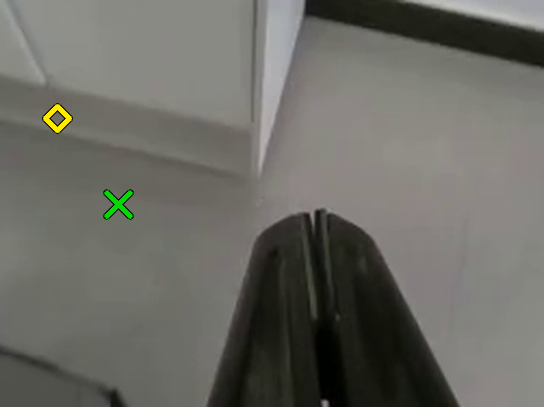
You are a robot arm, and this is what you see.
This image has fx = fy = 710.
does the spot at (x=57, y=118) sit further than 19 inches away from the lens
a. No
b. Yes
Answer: b. Yes
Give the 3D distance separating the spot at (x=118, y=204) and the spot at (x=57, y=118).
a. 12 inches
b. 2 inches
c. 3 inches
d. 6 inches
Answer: d. 6 inches
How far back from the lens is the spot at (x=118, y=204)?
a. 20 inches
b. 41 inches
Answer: b. 41 inches
